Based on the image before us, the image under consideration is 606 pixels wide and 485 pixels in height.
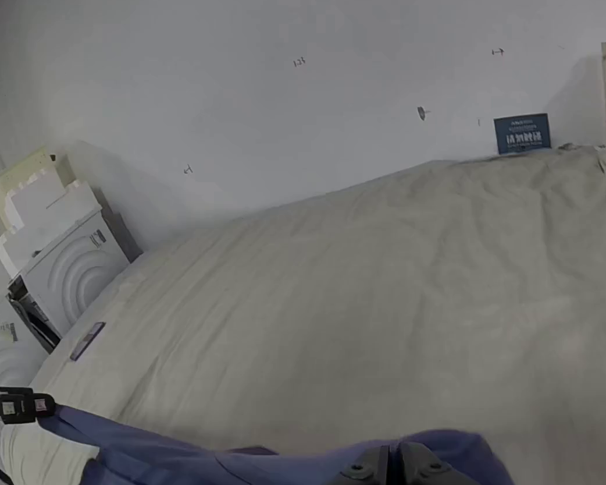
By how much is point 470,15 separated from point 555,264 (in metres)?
0.836

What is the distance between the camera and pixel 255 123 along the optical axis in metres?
1.211

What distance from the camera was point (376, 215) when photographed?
2.528 ft

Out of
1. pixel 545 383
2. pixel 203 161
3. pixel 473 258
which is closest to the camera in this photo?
pixel 545 383

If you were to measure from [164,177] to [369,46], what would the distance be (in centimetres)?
104.4

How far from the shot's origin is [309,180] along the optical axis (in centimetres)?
124.6

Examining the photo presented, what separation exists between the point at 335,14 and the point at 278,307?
0.914 meters

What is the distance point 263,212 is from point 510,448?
3.682ft

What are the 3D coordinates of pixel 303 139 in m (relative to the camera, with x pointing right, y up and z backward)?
(-0.010, 0.369, -1.176)

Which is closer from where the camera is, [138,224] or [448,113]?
[448,113]

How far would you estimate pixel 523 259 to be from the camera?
41.0 centimetres

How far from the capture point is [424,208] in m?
0.702

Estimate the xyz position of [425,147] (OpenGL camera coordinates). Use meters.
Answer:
(0.385, 0.327, -1.025)

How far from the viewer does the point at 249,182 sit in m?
1.351

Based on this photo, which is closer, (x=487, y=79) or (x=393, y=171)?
(x=487, y=79)

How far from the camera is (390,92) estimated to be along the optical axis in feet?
3.231

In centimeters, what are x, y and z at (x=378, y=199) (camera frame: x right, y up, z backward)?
(19.6, 11.7, -86.7)

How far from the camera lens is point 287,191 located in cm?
130.3

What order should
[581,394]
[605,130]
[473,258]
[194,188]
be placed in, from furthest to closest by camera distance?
1. [194,188]
2. [605,130]
3. [473,258]
4. [581,394]

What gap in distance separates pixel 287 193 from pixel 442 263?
88.8 cm

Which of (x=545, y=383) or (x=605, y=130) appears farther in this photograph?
(x=605, y=130)

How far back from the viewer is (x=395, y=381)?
34.7 centimetres

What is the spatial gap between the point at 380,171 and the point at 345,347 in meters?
0.824
